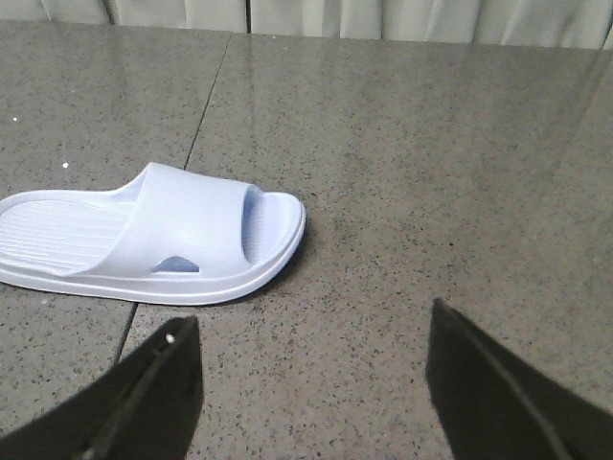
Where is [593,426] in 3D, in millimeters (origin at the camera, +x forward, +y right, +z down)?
(66, 40, 29)

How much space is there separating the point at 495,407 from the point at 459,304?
275 millimetres

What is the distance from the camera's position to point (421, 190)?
435 millimetres

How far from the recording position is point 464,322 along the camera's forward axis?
10.3cm

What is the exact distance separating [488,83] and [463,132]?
0.422 feet

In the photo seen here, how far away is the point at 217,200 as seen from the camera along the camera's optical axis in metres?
0.341

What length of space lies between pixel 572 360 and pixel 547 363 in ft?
0.058

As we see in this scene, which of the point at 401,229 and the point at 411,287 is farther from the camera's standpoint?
the point at 401,229

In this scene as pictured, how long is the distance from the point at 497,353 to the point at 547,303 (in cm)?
29.2

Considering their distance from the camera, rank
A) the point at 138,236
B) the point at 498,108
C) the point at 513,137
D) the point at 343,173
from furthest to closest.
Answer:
1. the point at 498,108
2. the point at 513,137
3. the point at 343,173
4. the point at 138,236

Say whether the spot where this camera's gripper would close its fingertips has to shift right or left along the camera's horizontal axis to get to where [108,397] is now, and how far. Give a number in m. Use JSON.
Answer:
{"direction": "left", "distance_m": 0.035}

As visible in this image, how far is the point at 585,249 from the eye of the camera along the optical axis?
1.264ft

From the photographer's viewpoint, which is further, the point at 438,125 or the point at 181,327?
the point at 438,125

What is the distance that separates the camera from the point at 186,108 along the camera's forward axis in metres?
0.527

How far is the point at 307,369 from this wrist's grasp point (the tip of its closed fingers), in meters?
0.194

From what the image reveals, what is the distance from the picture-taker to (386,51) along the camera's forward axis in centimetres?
65.4

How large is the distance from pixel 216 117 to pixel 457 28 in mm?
381

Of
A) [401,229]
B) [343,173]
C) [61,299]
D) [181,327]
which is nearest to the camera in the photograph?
[181,327]

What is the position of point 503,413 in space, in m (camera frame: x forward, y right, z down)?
(0.077, 0.032, 0.031)

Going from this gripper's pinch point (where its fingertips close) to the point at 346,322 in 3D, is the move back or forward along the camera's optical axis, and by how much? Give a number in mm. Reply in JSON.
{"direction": "forward", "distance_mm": 210}

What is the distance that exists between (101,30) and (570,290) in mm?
661

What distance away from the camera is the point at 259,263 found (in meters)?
0.330

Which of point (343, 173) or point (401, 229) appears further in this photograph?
point (343, 173)

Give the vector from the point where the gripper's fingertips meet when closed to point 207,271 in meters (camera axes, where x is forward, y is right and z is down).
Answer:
(0.204, -0.068, 0.004)

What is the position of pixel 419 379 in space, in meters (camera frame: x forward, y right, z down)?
(0.297, 0.072, 0.101)

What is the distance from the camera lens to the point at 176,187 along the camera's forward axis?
339 millimetres

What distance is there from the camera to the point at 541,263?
1.221 feet
